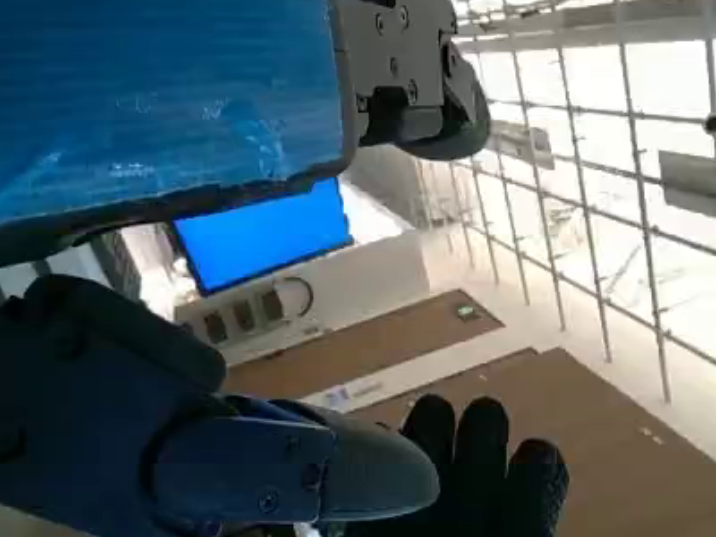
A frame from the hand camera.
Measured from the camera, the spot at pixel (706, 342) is 3.19 meters away.
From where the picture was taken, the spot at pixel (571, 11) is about 3.38 meters away.
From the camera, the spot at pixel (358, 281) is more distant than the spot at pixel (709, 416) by 1.85 meters.
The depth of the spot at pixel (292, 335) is 4.76 meters.
